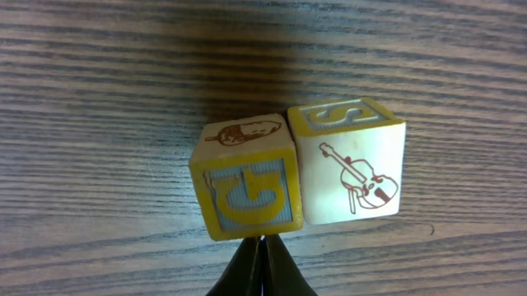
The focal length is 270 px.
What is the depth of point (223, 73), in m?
0.09
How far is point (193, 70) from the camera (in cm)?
9.2
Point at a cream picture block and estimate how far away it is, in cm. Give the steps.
Pixel: (348, 131)
Endpoints: (299, 166), (403, 152)
Span in pixels = √((403 − 299)² + (166 − 152)²) = 105 px
True span ≈ 2.9 cm
Depth = focal length × true span / span in pixels = 270 × 2.9 / 105 = 7.5 cm
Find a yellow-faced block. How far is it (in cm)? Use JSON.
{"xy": [242, 164], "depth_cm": 7.3}
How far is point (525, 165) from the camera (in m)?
0.11
